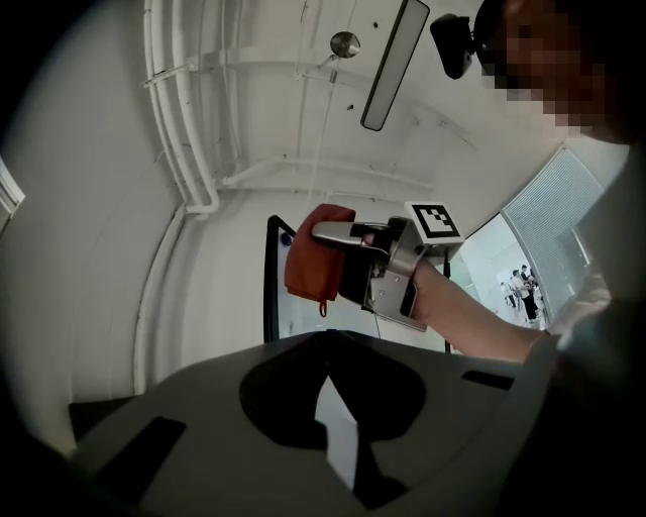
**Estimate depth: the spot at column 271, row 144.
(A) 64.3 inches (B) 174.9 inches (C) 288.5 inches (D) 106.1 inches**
(A)

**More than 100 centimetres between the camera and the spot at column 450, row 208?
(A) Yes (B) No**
(A)

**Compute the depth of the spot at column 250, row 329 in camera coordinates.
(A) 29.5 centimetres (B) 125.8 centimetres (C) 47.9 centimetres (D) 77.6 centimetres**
(B)

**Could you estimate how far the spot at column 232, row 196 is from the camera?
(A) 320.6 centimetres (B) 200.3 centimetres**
(B)

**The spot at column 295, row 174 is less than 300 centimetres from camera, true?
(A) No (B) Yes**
(B)

